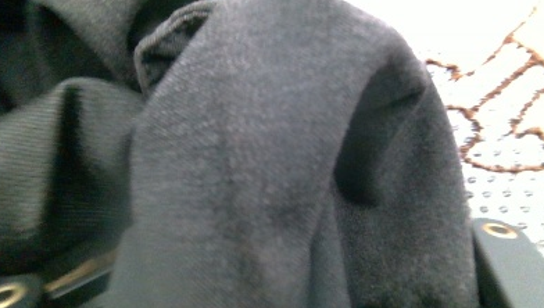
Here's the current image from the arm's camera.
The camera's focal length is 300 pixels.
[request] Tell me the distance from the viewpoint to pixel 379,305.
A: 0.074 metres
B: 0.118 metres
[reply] A
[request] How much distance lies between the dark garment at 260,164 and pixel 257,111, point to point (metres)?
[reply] 0.011 metres
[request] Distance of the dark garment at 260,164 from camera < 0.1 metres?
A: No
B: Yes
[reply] B
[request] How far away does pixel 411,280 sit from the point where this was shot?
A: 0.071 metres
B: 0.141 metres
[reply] A
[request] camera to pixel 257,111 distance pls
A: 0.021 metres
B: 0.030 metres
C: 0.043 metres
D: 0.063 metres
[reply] D
